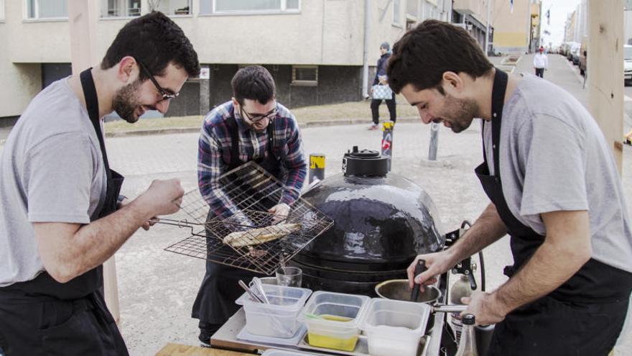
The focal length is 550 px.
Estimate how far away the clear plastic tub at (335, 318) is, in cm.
202.5
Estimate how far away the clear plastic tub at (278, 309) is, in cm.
204.1
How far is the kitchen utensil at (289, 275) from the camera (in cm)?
240.0
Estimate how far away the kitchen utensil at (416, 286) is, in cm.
231.8
